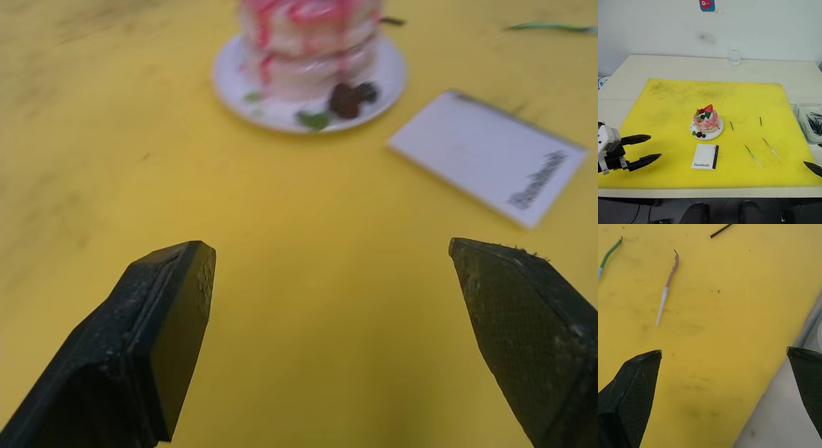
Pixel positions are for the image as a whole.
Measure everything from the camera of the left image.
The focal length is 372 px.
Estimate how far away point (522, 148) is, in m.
0.197
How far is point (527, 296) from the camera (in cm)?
6.9
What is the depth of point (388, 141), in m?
0.208
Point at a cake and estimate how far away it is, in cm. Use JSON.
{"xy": [309, 37], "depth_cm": 18.1}
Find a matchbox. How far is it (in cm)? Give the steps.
Position in the image: (486, 154)
Edges: (422, 110), (560, 192)
Size in pixels = sqrt((560 - 422)^2 + (192 - 110)^2) = 161 px
Physical size ≈ 8.5 cm
Distance = focal length * physical size / size in pixels = 372 * 8.5 / 161 = 19.6 cm
